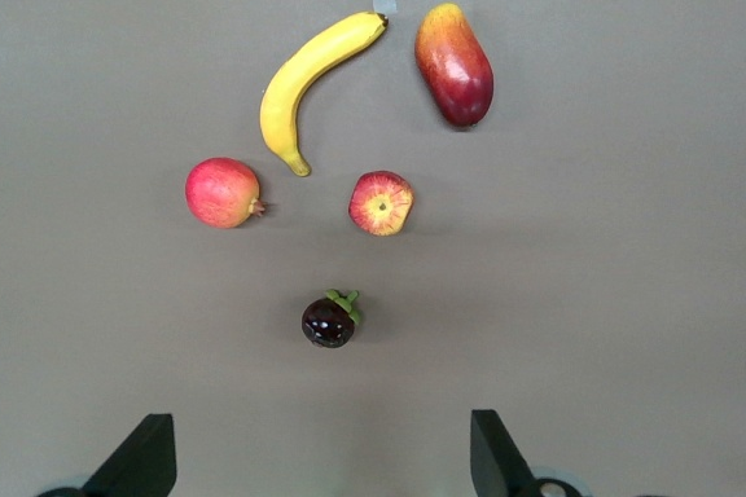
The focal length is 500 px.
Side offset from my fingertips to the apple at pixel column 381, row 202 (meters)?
Maybe 0.034 meters to the right.
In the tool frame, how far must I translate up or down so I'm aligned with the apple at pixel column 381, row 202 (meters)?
The up/down offset of the apple at pixel column 381, row 202 from the tool axis, in the gripper's own frame, is 0.063 meters up.
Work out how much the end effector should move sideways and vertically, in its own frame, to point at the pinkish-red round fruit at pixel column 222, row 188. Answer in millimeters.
Aligning the claw with the pinkish-red round fruit at pixel column 222, row 188 in the tool frame takes 131 millimeters to the left and 77 millimeters up.
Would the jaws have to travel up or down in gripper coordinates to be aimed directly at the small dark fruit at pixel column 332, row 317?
In the gripper frame, pointing straight at the small dark fruit at pixel column 332, row 317 requires the gripper to move down.
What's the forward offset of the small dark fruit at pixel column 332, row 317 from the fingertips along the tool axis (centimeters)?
The small dark fruit at pixel column 332, row 317 is 39.5 centimeters ahead.
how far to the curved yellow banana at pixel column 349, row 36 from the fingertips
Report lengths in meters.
My estimate: 0.423 meters.
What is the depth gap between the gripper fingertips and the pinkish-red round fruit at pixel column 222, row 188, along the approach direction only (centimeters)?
Something like 36.3 centimeters.
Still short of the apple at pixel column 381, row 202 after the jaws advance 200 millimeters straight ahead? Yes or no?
Yes
